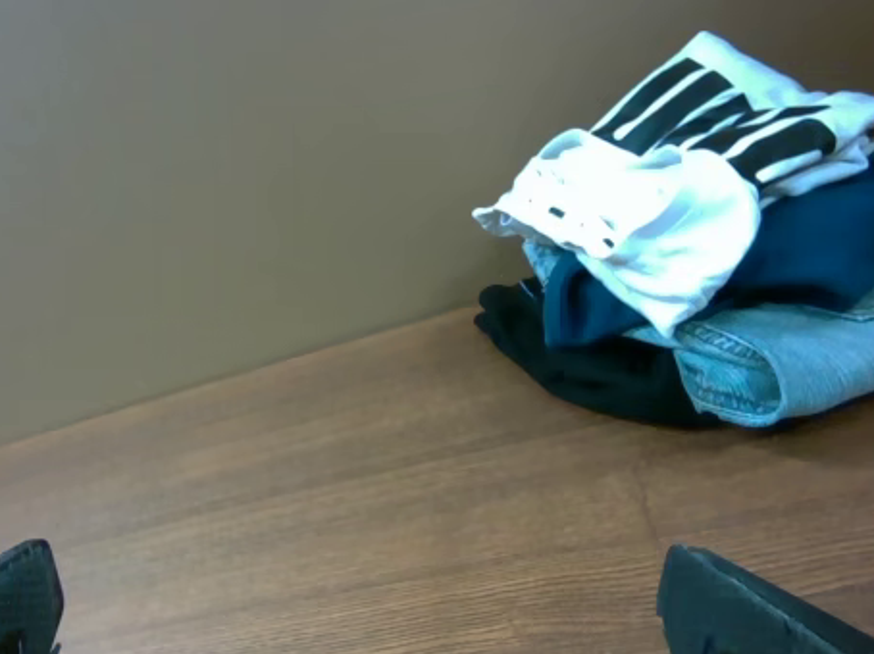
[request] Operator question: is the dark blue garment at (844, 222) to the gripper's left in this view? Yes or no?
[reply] No.
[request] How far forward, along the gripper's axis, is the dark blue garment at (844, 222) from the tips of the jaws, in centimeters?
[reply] Close to 25.6 cm.
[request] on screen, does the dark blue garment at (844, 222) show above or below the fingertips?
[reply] The dark blue garment at (844, 222) appears above the fingertips in the photo.
